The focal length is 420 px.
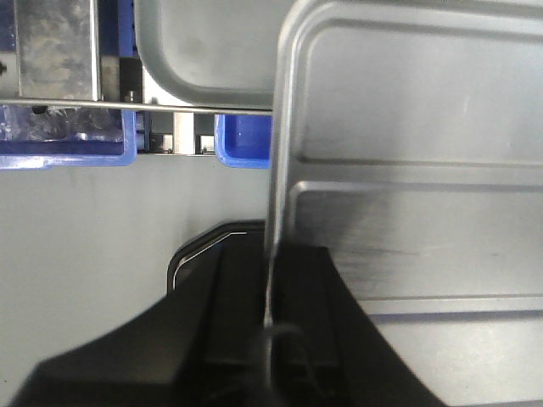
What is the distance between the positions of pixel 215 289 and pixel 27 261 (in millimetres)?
1022

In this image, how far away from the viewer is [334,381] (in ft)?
0.217

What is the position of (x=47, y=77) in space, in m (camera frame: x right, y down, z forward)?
(-0.113, -0.056, 0.220)

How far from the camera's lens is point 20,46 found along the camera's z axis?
0.215m

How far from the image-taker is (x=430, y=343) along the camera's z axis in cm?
14.9

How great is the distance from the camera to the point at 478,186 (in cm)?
13.7

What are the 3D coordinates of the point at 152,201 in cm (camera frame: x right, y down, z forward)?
(-24.9, 4.0, 94.3)

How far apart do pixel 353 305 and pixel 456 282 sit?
76 mm

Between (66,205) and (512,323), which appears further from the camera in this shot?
(66,205)

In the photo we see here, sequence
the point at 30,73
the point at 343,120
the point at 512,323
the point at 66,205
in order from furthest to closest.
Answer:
the point at 66,205 → the point at 30,73 → the point at 512,323 → the point at 343,120

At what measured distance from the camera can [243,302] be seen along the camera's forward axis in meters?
0.087

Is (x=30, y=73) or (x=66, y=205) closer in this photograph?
(x=30, y=73)

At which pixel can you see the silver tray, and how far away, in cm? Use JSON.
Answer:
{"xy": [408, 170], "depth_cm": 13.2}

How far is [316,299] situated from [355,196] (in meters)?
0.051

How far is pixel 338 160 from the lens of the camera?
127mm

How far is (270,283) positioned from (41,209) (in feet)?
3.164

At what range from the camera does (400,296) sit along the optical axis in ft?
0.467

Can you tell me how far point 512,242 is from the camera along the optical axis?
143 millimetres
